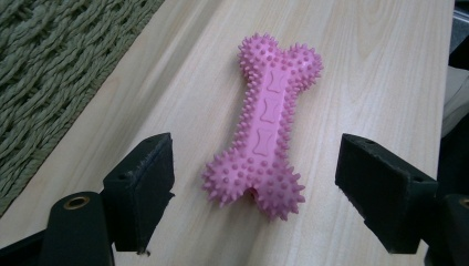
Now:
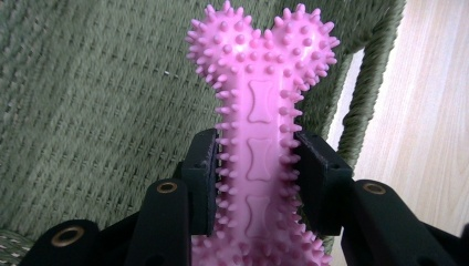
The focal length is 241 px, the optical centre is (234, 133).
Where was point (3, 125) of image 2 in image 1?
out of view
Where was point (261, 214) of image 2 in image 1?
moved
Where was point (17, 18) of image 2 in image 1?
out of view
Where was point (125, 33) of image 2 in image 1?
out of view
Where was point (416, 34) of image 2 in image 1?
out of view
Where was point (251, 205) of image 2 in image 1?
moved
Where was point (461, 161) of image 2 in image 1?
[354, 90]
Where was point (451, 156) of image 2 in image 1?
[340, 83]
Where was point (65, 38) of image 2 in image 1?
out of view
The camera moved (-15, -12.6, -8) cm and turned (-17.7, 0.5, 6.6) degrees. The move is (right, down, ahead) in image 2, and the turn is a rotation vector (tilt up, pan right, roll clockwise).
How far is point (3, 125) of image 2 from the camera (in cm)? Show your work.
Match in image 1: out of view, so can't triangulate
Depth by eye ≈ 21.4 cm
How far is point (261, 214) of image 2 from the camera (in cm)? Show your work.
Match in image 1: it moved, so can't triangulate
Depth by eye ≈ 7.2 cm
